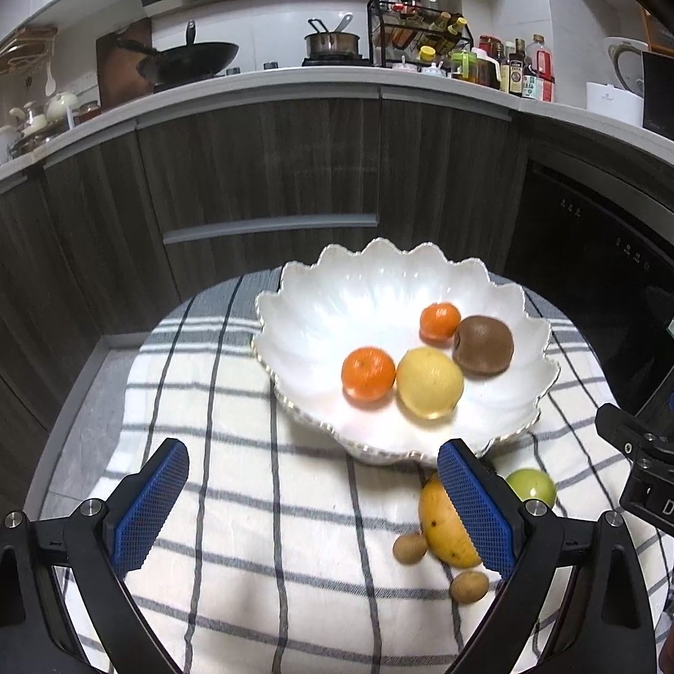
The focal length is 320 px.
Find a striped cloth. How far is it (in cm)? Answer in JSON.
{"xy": [271, 567], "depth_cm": 18.3}
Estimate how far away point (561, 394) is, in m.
0.271
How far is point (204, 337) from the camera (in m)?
0.363
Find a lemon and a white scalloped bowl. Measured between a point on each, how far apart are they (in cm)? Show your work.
Lemon: at (430, 382), depth: about 23.1 cm
White scalloped bowl: at (343, 303), depth: about 36.3 cm
Offset in the image plane: about 9.7 cm
Depth offset = 36.3 - 23.1 = 13.2 cm
Straight-line distance = sqrt(offset in the image plane^2 + depth offset^2) = sqrt(9.7^2 + 13.2^2) = 16.4 cm
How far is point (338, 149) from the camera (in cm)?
63.8
